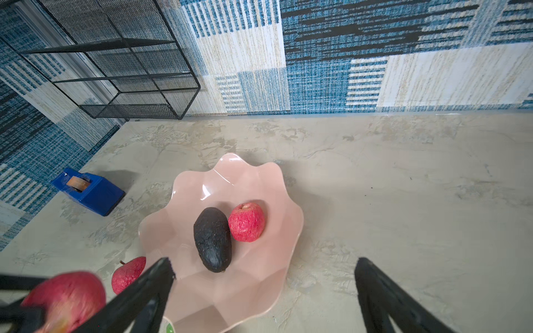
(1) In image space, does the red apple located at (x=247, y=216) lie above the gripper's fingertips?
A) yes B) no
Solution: A) yes
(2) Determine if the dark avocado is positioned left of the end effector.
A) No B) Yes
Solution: B) Yes
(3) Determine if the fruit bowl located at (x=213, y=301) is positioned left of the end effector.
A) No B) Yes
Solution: B) Yes
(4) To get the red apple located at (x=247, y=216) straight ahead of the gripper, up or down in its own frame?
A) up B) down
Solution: B) down
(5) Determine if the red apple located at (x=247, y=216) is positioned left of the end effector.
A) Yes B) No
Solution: A) Yes
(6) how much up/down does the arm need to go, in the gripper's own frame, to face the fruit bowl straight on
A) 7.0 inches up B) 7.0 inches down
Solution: B) 7.0 inches down
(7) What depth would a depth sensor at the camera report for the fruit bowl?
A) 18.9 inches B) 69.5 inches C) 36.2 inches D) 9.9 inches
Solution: D) 9.9 inches
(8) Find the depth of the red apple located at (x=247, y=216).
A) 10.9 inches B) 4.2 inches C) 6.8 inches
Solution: A) 10.9 inches
